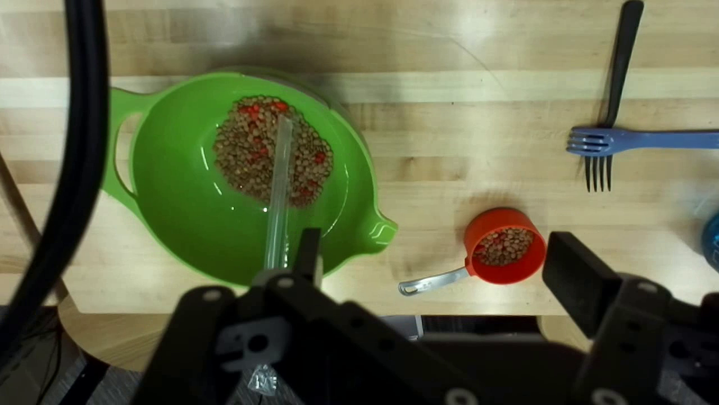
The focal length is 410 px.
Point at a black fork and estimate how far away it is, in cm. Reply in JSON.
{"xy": [622, 37], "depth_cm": 32.6}
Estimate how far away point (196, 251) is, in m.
0.35
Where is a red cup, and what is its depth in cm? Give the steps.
Pixel: (495, 220)
Opposite edges: (503, 207), (507, 283)
Span in pixels = √((507 - 503)² + (283 - 207)²) = 76 px
Actual span ≈ 8.1 cm
Depth = focal length · actual span / span in pixels = 410 · 8.1 / 76 = 43.7 cm
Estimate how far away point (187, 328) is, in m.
0.09
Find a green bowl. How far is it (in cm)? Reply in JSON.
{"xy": [205, 221], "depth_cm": 37.3}
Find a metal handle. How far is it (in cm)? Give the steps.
Pixel: (418, 286)
Opposite edges: (399, 290), (468, 273)
Span in pixels = √((468 - 399)² + (290 - 273)²) = 71 px
Actual span ≈ 7.4 cm
Depth = focal length · actual span / span in pixels = 410 · 7.4 / 71 = 42.7 cm
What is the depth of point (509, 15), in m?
0.32
